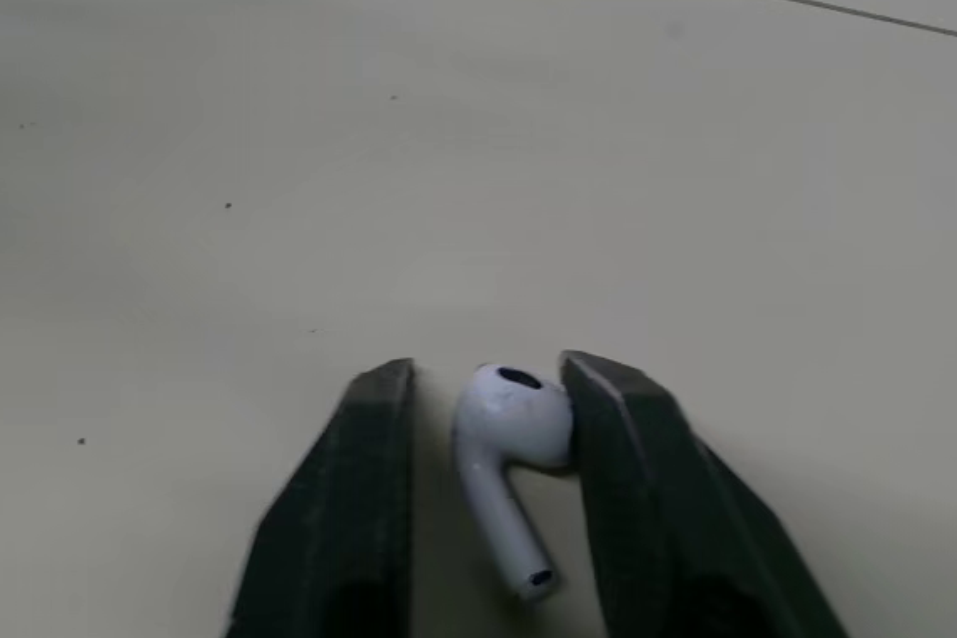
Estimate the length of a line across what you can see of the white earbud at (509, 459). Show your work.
Physical span ≈ 2.8 cm
Opposite edges: (498, 568), (519, 369)
Apparent span = √((519 - 498)² + (568 - 369)²) = 200 px
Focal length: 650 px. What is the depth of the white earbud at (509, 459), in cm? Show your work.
Depth = focal length · physical span / apparent span = 650 · 2.8 / 200 = 9.1 cm
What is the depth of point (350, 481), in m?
0.07
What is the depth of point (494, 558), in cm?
8.5
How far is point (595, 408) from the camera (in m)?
0.08
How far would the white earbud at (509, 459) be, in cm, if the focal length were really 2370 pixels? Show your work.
Depth = focal length · physical span / apparent span = 2370 · 2.8 / 200 = 33.2 cm
